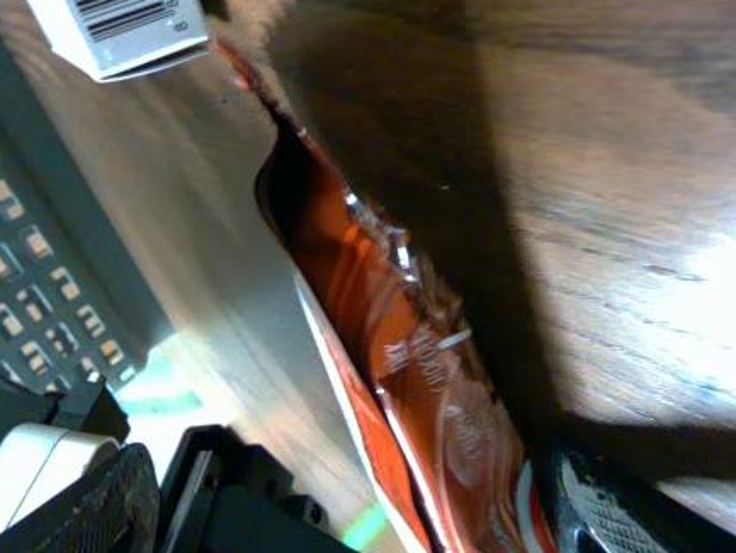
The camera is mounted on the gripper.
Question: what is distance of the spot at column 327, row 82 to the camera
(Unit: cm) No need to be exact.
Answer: 8

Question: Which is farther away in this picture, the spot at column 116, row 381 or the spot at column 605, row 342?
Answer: spot at column 116, row 381

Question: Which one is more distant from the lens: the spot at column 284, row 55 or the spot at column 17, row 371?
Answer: spot at column 17, row 371

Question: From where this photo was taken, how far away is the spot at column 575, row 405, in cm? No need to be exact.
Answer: 8

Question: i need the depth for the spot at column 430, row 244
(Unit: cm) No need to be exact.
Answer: 8

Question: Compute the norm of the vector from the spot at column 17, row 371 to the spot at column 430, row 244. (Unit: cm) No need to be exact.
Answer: 42

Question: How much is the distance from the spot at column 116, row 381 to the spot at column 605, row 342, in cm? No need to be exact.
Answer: 47

